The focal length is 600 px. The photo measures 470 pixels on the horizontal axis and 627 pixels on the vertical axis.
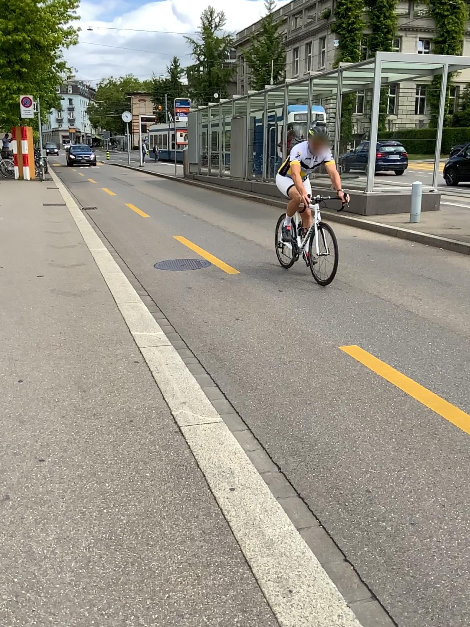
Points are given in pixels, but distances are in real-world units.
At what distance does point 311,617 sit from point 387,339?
3113 mm

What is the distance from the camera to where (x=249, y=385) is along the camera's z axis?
3919 mm

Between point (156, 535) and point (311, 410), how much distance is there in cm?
152

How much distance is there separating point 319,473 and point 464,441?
81cm

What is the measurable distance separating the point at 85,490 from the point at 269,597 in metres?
0.93

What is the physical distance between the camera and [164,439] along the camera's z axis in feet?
9.74

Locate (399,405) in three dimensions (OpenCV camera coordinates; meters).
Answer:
(0.96, 0.54, 3.55)

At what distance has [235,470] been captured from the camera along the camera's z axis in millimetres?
2722

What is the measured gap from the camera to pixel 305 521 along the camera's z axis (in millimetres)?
2515

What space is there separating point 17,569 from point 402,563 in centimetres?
137

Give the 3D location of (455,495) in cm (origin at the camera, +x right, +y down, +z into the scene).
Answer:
(96, 79, 266)

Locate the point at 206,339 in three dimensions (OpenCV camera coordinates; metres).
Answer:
(-0.22, 0.21, 4.74)

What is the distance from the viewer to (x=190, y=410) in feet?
10.8

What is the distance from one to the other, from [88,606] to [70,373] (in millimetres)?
2017

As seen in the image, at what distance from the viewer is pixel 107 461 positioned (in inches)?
107

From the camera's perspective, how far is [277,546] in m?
2.20

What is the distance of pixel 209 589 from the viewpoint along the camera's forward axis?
1966 mm

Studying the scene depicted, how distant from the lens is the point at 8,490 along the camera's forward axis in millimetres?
2462
